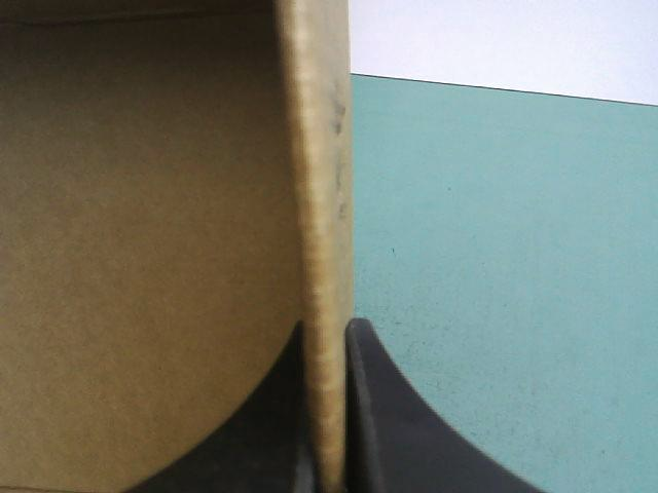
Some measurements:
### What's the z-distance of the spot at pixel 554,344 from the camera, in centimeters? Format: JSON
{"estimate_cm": 42}

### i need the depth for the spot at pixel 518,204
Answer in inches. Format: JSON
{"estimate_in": 19}

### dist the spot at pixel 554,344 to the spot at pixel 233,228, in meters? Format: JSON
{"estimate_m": 0.34}

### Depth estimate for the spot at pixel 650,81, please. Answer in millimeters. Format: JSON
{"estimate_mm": 552}

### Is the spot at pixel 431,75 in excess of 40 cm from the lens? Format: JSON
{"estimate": true}

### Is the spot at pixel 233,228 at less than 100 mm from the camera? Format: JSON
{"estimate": false}

